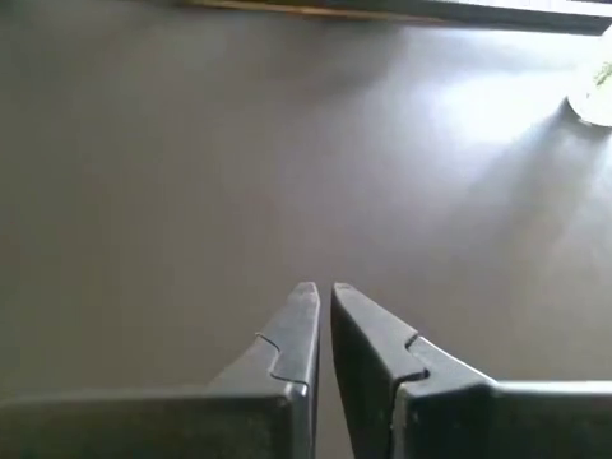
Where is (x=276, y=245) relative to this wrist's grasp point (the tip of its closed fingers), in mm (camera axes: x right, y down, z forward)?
(-27, -8, 164)

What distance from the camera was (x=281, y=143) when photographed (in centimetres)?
32.3

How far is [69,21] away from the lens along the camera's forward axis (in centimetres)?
37.1

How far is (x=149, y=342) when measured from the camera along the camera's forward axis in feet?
0.751

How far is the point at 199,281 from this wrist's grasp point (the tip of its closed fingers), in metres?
0.161

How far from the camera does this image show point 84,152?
0.293 m

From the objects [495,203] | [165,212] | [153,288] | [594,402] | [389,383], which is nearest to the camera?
[594,402]

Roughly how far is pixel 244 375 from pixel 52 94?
345 mm

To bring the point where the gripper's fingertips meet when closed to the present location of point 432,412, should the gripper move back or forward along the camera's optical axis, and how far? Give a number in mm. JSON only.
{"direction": "back", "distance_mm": 60}

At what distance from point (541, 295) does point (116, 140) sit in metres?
0.318

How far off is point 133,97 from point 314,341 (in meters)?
0.316

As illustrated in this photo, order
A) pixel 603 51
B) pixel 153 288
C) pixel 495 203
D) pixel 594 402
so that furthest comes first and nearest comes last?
pixel 603 51 → pixel 495 203 → pixel 153 288 → pixel 594 402

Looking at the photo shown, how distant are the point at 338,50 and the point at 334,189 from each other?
6.69 inches

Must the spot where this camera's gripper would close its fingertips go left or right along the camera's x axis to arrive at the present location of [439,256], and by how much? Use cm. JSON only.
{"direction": "right", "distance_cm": 8.4}

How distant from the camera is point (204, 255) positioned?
26.2 cm

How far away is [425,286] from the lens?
0.272 m

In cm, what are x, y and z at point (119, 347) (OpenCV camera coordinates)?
(-10.3, 6.5, 22.5)

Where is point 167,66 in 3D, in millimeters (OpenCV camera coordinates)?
(-120, -140, 353)

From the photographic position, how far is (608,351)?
0.872ft

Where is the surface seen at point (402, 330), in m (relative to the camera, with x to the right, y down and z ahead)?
(0.018, 0.019, 0.078)

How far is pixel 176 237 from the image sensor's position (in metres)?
0.266

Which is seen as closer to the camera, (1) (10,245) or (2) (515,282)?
(1) (10,245)

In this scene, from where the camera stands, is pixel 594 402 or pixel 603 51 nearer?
pixel 594 402

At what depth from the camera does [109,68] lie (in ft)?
1.127

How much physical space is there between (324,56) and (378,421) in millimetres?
375

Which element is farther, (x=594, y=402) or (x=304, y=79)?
(x=304, y=79)

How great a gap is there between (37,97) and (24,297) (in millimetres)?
172
